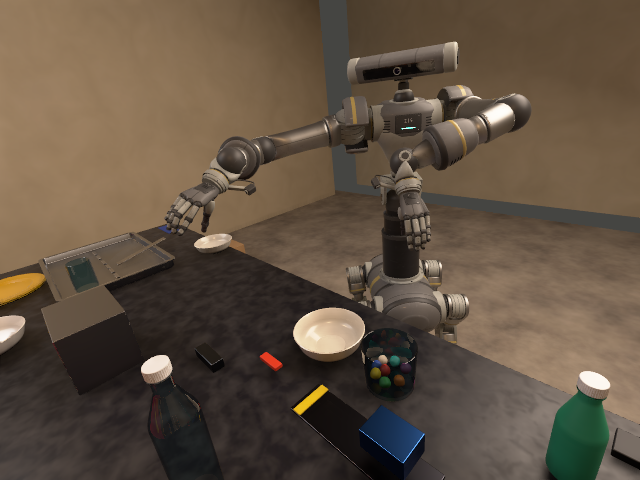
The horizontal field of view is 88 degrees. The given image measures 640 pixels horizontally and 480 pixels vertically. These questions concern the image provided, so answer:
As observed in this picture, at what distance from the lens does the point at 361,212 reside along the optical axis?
165.16 inches

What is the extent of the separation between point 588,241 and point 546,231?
1.107ft

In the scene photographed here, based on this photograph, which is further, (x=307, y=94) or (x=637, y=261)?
(x=307, y=94)

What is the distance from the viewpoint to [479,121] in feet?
2.654

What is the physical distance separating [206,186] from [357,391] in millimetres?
559

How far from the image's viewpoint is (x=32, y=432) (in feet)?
2.157

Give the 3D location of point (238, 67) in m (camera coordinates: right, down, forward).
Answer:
(-0.899, -1.902, 3.626)

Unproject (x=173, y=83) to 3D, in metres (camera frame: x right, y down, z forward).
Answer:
(-1.427, -1.524, 3.202)

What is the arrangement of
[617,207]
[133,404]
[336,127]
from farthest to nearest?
1. [617,207]
2. [336,127]
3. [133,404]

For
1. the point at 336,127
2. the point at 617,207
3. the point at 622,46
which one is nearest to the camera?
the point at 336,127

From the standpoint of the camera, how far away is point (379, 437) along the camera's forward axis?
0.491 m

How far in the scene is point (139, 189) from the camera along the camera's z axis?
3.186m

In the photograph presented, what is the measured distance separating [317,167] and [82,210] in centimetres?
288.7

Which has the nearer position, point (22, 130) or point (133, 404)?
point (133, 404)

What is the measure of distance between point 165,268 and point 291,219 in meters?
2.945

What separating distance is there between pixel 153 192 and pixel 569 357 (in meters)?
3.516

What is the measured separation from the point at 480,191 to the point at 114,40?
4187 mm

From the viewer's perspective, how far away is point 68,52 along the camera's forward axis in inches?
103.18

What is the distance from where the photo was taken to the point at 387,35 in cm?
436.9

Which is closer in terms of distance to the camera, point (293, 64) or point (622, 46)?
point (622, 46)

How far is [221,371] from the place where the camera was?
2.497 feet

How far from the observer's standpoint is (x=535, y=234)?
3082 mm

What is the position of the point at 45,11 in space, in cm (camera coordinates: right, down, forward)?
(-207.2, -172.5, 248.2)
